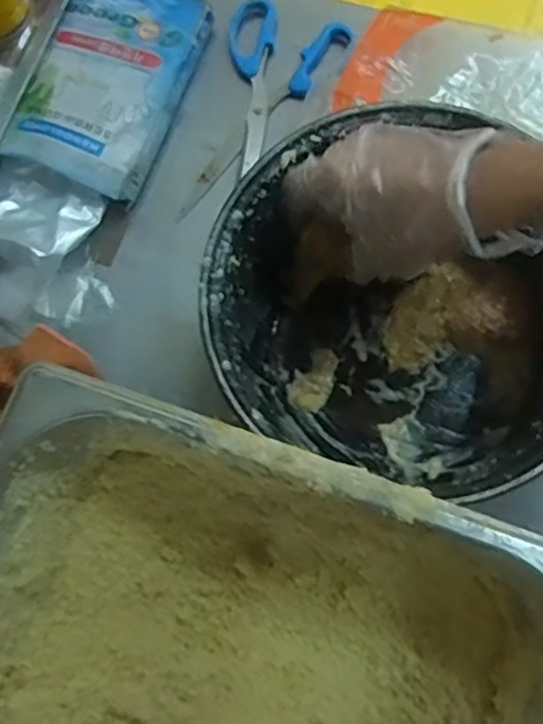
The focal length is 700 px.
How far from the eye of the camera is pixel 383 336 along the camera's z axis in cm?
49.9

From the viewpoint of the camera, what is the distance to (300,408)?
494 millimetres

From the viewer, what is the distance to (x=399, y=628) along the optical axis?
438mm

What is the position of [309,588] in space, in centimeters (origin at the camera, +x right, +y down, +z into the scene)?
(2.5, 14.6, 45.2)

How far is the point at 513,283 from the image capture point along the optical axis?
0.464 metres

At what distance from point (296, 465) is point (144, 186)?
0.289 m

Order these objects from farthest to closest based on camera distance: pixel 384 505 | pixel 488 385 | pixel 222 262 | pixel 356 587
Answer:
pixel 488 385 > pixel 356 587 > pixel 222 262 > pixel 384 505

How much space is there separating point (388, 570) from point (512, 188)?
24.7cm

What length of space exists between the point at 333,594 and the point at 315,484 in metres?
0.140

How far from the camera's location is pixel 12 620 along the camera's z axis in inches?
16.53

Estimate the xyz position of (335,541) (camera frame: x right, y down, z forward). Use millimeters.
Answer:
(42, 116, 451)

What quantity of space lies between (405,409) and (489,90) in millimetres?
251

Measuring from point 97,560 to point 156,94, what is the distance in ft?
1.118

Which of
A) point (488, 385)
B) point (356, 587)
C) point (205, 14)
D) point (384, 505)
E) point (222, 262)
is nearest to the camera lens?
point (384, 505)

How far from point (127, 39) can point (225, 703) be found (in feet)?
1.572

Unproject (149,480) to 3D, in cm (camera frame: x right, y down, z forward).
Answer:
(-7.4, 7.3, 43.9)

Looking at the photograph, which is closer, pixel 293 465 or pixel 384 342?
pixel 293 465

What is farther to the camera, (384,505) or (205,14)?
(205,14)

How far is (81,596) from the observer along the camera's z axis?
439mm

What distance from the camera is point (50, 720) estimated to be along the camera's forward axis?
1.389 feet

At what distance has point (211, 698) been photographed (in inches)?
17.12

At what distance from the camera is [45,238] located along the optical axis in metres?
0.506

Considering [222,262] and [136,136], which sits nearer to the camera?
[222,262]
